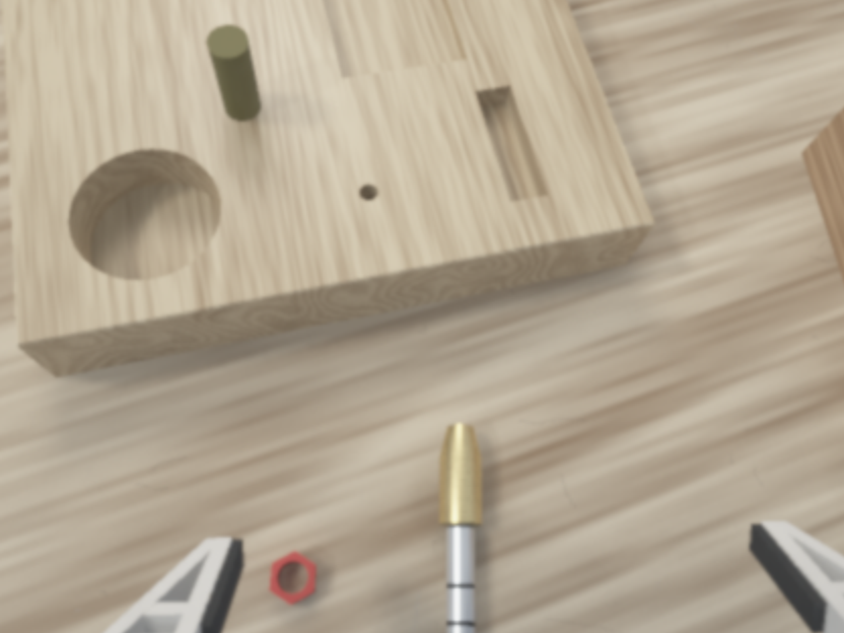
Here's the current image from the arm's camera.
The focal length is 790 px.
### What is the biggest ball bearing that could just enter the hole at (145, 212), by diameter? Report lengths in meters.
0.035 m

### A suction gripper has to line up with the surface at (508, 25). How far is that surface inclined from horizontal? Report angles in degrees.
0°

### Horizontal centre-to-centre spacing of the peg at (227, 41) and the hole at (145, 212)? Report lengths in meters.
0.036 m

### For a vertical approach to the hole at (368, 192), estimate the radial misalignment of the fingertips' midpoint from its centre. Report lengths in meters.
0.085 m

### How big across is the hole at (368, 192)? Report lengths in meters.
0.005 m

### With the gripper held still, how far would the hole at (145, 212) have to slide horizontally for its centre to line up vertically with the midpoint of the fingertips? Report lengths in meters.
0.107 m

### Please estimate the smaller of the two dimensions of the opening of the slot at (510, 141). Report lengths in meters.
0.010 m

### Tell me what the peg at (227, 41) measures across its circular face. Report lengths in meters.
0.009 m

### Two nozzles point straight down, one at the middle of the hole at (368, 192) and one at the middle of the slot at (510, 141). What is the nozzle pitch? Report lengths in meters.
0.039 m

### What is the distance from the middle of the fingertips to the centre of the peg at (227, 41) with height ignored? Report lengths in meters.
0.120 m

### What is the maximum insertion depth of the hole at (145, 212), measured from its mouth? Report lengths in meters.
0.017 m

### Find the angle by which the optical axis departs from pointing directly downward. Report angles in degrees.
21°

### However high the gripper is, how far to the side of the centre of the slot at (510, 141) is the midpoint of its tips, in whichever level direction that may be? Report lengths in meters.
0.098 m

